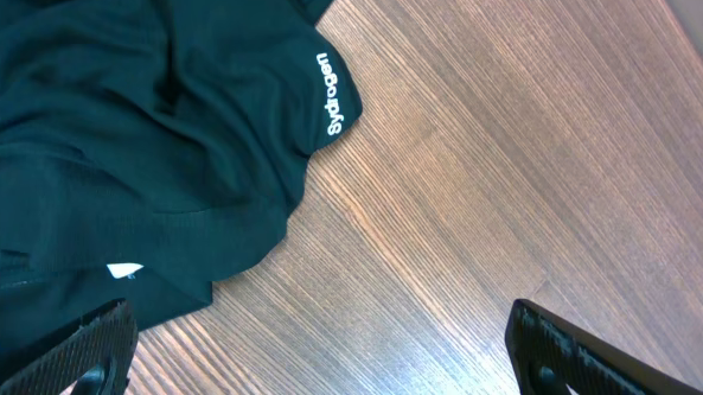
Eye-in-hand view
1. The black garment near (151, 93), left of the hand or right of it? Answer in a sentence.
Relative to my fingers, the black garment near (151, 93) is on my left.
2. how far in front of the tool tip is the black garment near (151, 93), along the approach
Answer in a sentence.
The along-axis distance from the fingertips to the black garment near (151, 93) works out to 12.8 centimeters.
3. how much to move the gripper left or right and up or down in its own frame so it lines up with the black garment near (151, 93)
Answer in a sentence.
The alignment correction needed for the black garment near (151, 93) in the gripper's own frame is 9.0 centimeters to the left and 2.6 centimeters up.
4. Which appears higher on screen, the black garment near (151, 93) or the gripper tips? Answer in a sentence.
In the 2D image, the black garment near (151, 93) appears higher than the gripper tips.
